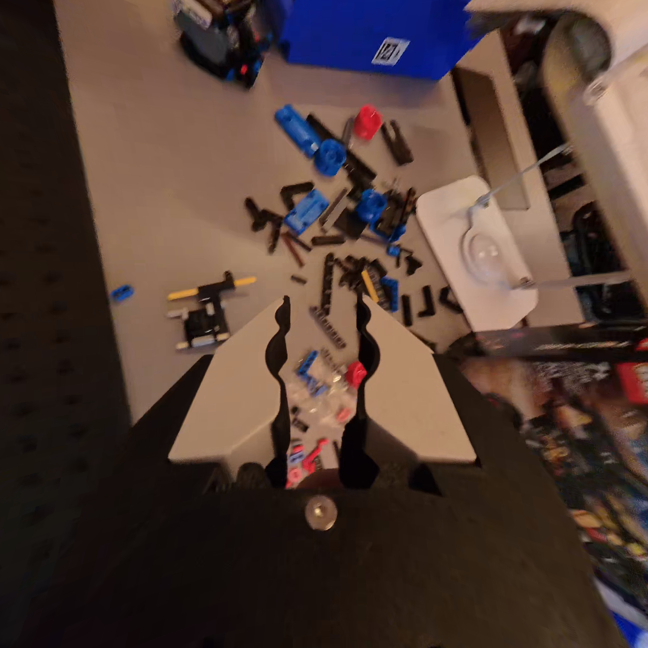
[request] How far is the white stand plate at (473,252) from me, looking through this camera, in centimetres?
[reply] 38.0 centimetres.
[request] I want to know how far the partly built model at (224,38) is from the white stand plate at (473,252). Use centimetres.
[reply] 36.6 centimetres.
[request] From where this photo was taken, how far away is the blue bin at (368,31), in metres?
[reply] 0.307 metres.
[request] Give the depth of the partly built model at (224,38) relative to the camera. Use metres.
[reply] 0.250 metres.
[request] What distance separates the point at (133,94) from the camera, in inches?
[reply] 9.7 inches.
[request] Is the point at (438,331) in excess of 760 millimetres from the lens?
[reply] No.
